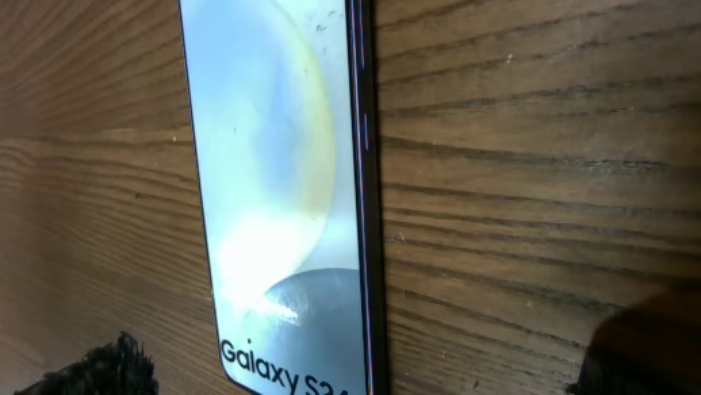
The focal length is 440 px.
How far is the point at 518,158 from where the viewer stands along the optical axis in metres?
0.097

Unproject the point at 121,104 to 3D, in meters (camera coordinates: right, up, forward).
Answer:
(-0.102, 0.041, 0.201)

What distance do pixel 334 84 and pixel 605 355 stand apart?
87 millimetres

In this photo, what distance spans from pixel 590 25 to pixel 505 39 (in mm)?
17

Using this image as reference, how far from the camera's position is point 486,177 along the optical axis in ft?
0.337

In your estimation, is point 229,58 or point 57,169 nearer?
point 229,58

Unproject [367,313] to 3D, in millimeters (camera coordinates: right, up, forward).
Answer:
(5, -32, 121)

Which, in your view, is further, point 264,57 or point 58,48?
point 58,48

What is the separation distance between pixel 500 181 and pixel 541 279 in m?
0.024

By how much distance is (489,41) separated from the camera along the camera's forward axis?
0.098 meters

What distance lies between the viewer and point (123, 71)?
0.638 ft

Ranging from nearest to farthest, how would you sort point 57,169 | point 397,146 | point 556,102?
point 556,102 → point 397,146 → point 57,169

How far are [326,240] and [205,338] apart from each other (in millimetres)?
98

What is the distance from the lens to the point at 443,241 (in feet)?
0.369

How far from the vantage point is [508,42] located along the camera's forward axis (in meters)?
0.095

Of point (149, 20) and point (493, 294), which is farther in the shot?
point (149, 20)

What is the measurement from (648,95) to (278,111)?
0.092 m

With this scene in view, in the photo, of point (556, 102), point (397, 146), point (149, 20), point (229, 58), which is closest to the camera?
point (556, 102)

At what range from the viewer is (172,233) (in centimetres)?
19.1

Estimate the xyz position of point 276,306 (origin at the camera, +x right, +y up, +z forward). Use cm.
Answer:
(-2.4, -3.6, 14.4)

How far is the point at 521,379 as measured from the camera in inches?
4.13

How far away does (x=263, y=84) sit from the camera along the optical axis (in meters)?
0.131
